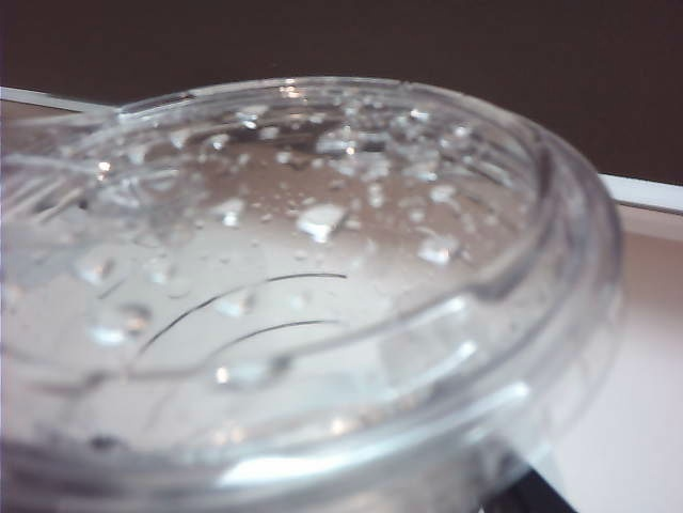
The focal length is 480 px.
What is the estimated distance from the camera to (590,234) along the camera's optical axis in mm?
274

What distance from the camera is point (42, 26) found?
449 millimetres

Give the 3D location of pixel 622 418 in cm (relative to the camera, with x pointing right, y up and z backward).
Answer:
(9.8, -5.8, -17.3)

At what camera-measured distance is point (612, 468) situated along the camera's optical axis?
15.8 centimetres

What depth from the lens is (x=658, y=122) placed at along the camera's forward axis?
249 millimetres

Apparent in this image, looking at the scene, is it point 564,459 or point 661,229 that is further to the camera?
point 661,229

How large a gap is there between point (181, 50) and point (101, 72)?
11.4 centimetres

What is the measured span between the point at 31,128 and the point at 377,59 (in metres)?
0.355

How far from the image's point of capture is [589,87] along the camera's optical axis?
0.256 meters

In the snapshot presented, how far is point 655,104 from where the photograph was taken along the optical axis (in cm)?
24.5

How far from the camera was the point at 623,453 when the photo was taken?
0.162 metres

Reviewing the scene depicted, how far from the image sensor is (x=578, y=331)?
0.220m

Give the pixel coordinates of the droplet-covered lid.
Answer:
[300, 268]

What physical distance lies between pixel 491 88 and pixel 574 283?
120 mm

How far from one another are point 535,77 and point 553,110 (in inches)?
0.83

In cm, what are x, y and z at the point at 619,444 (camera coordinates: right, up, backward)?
(9.2, -6.4, -16.5)

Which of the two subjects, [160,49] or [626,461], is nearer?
[626,461]

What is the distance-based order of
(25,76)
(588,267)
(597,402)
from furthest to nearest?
(25,76), (588,267), (597,402)
